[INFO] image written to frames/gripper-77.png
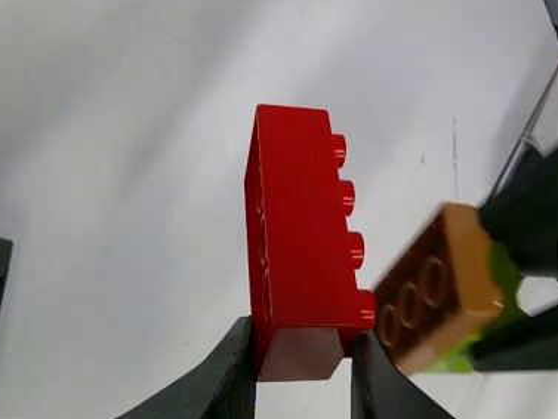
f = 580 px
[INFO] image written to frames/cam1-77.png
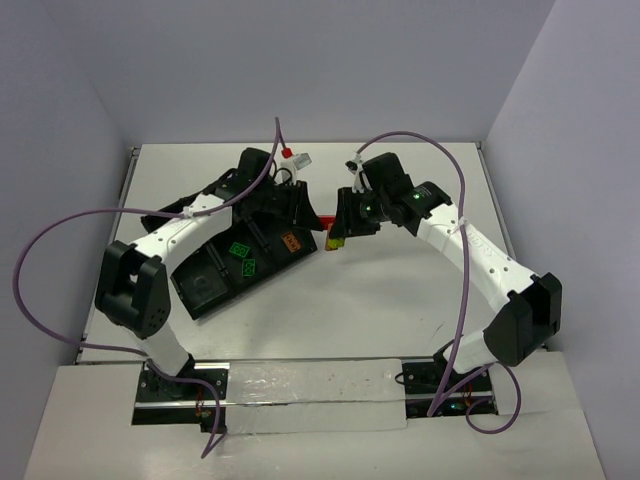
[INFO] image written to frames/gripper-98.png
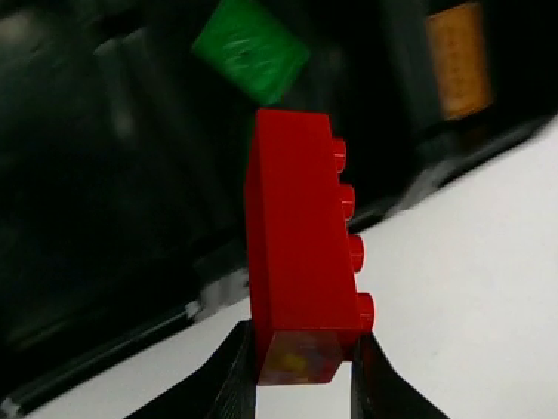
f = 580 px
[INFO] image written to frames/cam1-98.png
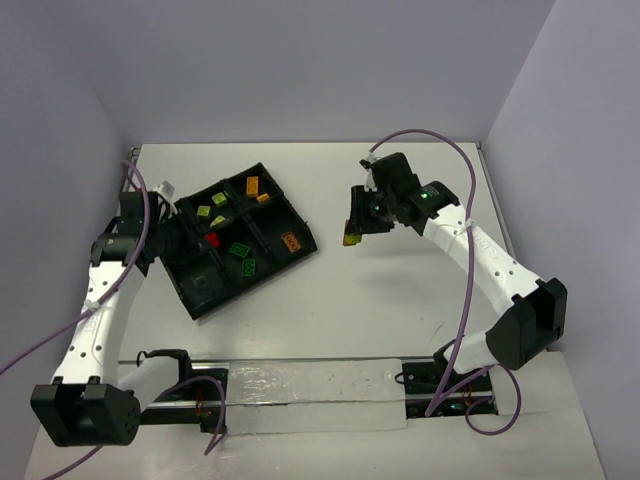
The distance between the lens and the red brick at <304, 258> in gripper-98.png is 13cm.
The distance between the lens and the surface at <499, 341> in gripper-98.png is 44cm.
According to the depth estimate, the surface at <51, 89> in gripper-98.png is 26cm from the camera.
